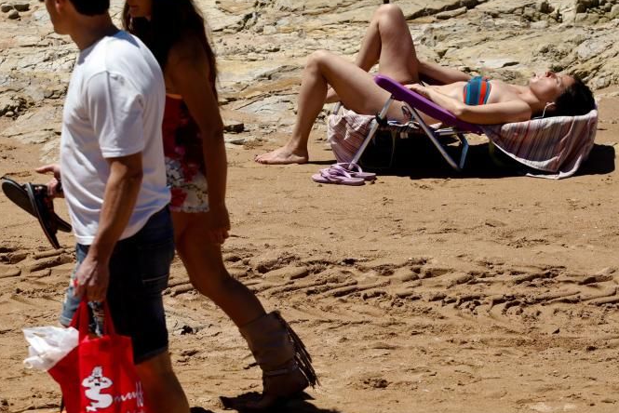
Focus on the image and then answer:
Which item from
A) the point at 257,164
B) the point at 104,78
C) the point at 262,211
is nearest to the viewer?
the point at 104,78

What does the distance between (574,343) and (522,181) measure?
5.64 m

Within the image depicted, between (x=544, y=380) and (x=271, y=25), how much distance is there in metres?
16.3

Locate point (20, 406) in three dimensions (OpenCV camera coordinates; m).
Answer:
(-1.12, 0.78, 9.04)

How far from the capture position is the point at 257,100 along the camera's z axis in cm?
2081

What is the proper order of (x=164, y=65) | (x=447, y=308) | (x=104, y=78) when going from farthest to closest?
(x=447, y=308) → (x=164, y=65) → (x=104, y=78)

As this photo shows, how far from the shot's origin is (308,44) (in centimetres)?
2438

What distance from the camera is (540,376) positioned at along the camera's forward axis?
32.7 feet

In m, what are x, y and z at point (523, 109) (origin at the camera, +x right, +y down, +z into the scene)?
(1.52, -0.69, 16.53)

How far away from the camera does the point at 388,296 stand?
38.7 feet

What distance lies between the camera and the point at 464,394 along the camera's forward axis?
953 centimetres

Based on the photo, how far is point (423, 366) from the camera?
10186 mm

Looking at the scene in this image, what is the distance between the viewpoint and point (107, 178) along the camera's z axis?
6348mm

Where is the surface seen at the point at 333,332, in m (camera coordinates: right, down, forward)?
(0.11, 0.60, 10.98)

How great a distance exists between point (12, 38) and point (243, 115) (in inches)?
244

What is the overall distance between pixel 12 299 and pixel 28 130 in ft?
24.6

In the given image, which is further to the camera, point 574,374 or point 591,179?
point 591,179

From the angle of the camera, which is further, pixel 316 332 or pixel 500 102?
pixel 500 102

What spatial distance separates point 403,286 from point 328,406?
2.91 metres

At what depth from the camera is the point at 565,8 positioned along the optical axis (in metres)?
26.1

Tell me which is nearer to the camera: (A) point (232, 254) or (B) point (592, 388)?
(B) point (592, 388)

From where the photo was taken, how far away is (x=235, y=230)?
13.7m

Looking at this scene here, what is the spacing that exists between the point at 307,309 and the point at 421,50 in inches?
481
